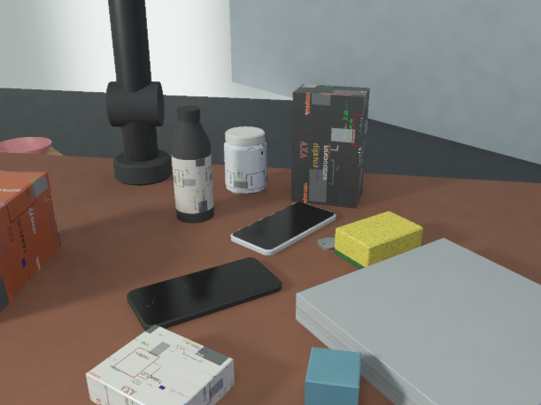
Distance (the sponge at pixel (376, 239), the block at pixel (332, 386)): 0.251 m
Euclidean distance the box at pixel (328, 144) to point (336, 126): 0.028 m
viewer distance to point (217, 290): 0.560 m
